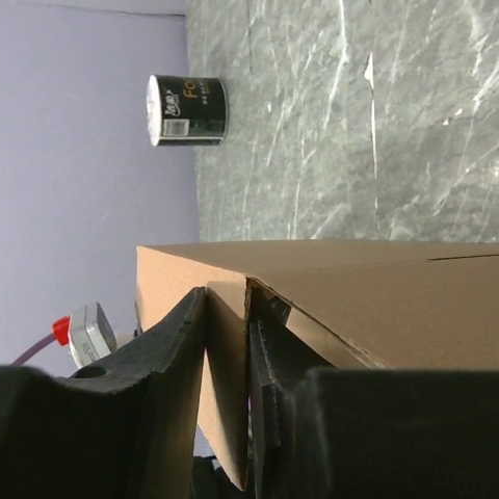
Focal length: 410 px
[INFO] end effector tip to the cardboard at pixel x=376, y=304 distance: 5.5 centimetres
